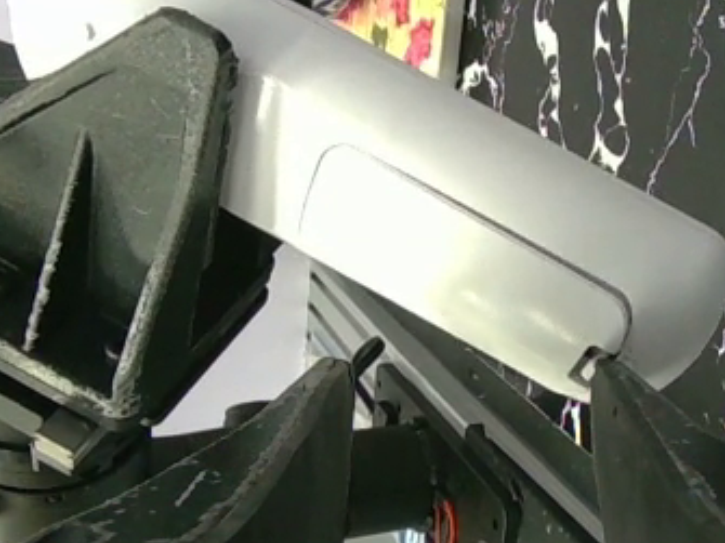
From where this photo was taken, how far away is the point at column 503, row 477? (Unit: m)

0.437

Which one is more distant from the lens: the point at column 338, row 61 or the point at column 674, row 466?

point at column 338, row 61

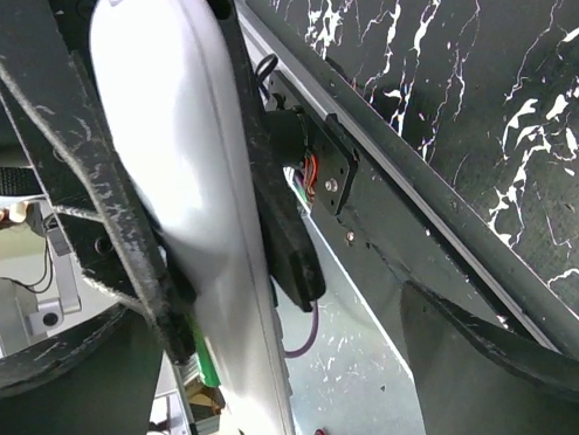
From where this photo was taken, how far away is the point at column 516, row 365? (Unit: m)

0.078

Which one is more distant from the lens: the point at column 160, row 268 or the point at column 508, row 270?

point at column 508, row 270

